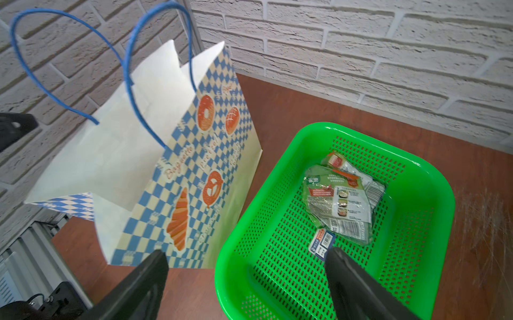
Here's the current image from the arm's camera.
> State the lateral offset of the small barcode sticker at (321, 243) with respect to the gripper tips. (Unit: centimetres)
For the small barcode sticker at (321, 243): 14.5 cm right.
> Is the checked paper bag at (194, 171) located at the right of the gripper, in this picture?
No.
> By how much should the gripper move forward to bring its tips level with the checked paper bag at (194, 171), in centimetres?
It's 14.0 cm.
> After a 8 cm push forward along its pointing axis, is the end effector still shy of the small barcode sticker at (321, 243)?
Yes.
> Looking down from my wrist, is the green perforated basket at (432, 199) off to my left?
No.
